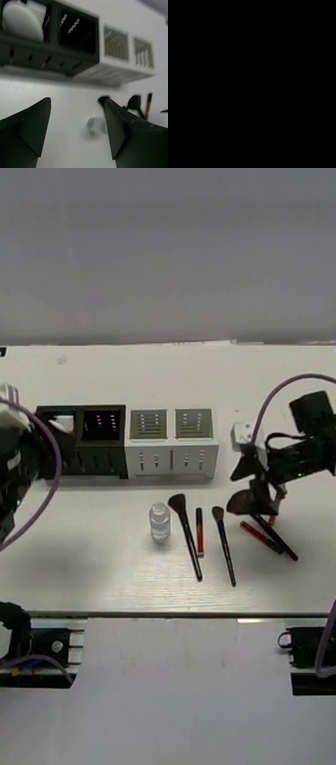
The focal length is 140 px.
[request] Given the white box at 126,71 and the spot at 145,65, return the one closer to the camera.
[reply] The white box at 126,71.
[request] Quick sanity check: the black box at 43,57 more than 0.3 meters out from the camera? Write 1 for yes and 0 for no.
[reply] 0
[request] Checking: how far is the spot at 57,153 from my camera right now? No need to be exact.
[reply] 0.33 meters.
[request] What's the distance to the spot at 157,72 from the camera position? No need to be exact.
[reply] 0.37 meters.
